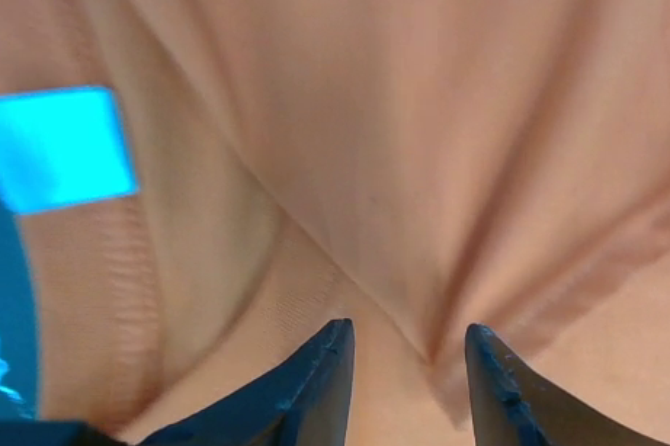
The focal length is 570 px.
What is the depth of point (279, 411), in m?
0.09
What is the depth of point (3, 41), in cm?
12.9
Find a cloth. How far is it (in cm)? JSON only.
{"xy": [419, 127], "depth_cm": 15.6}
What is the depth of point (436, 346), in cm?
18.4
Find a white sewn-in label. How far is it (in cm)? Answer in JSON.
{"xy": [51, 148], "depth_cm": 13.2}
